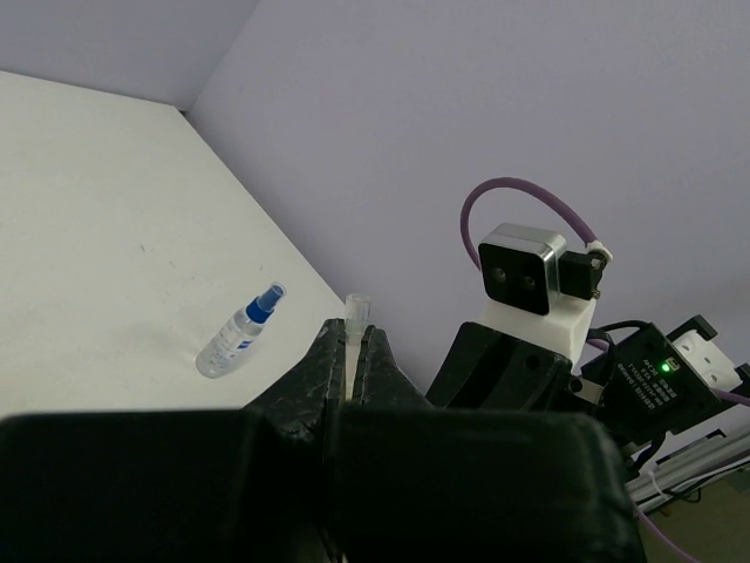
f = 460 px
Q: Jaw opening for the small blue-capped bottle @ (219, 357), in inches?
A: 1.2in
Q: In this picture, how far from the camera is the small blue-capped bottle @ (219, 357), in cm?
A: 46.2cm
